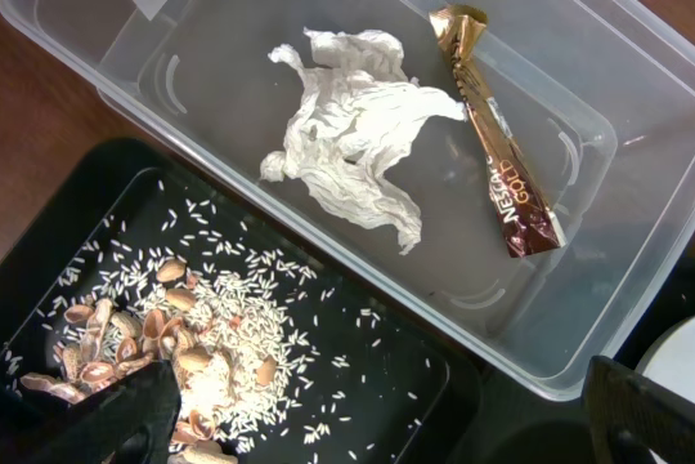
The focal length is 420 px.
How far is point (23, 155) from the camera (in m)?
0.27
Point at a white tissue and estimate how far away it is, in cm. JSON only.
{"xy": [355, 123], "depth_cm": 24.6}
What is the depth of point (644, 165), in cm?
25.6
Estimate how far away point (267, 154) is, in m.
0.28
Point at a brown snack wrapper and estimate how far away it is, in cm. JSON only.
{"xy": [530, 227], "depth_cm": 27.1}
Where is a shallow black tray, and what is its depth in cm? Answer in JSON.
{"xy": [110, 195], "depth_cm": 26.7}
